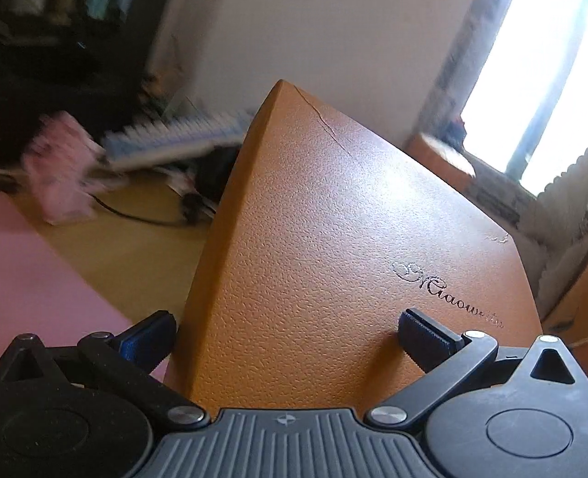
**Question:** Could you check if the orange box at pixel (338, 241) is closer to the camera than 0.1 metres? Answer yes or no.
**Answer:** no

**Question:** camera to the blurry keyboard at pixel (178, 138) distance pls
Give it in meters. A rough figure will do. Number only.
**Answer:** 0.50

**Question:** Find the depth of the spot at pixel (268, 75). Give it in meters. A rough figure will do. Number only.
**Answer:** 0.68

